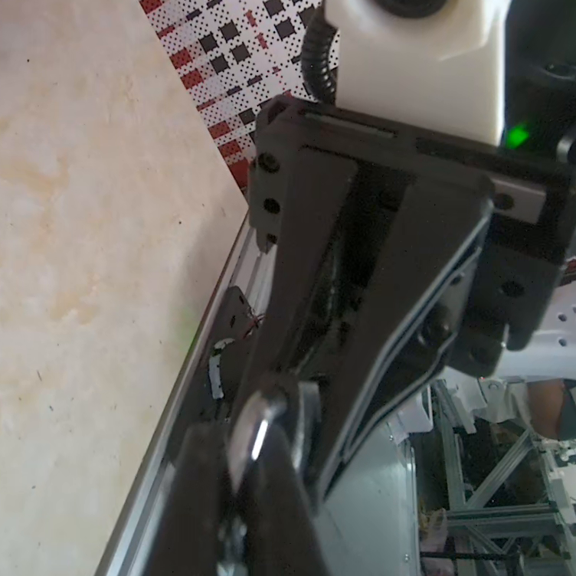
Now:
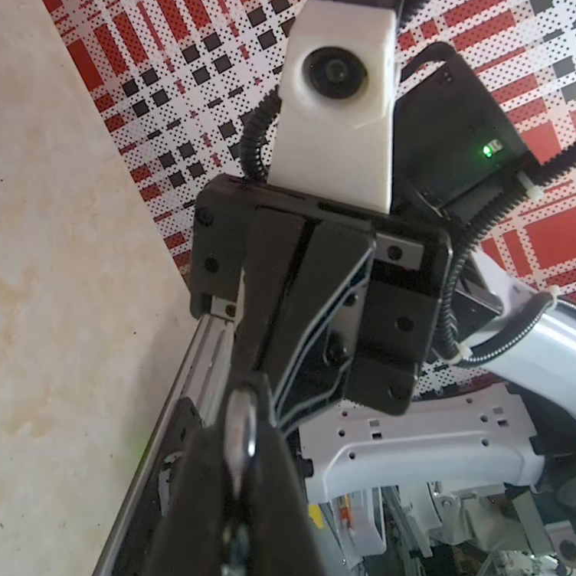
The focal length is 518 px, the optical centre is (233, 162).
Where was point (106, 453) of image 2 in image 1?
[155, 340]
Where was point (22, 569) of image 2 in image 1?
[75, 448]
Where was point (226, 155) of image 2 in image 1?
[273, 36]
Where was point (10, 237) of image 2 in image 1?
[41, 122]
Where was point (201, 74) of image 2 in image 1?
out of view
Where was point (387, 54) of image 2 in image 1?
moved
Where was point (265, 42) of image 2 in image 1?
out of view
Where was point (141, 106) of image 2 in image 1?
out of view
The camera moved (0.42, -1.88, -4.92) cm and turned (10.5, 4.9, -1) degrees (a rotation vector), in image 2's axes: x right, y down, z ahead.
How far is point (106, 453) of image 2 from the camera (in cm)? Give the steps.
Same point in image 1: (155, 340)
Lens distortion: small, but non-square pixels can throw off triangulation
Depth ≈ 45.9 cm
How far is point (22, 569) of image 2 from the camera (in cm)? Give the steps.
Same point in image 1: (75, 448)
Lens distortion: small, but non-square pixels can throw off triangulation
Depth ≈ 34.7 cm
